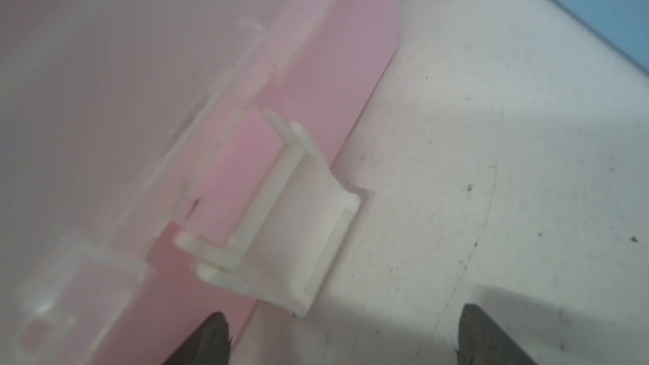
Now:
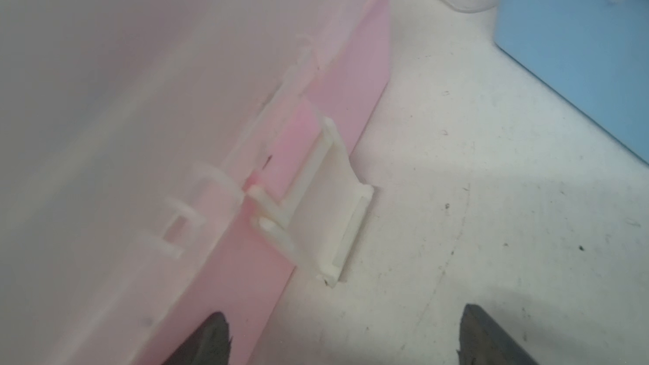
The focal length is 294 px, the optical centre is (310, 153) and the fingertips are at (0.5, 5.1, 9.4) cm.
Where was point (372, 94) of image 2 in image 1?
[372, 73]
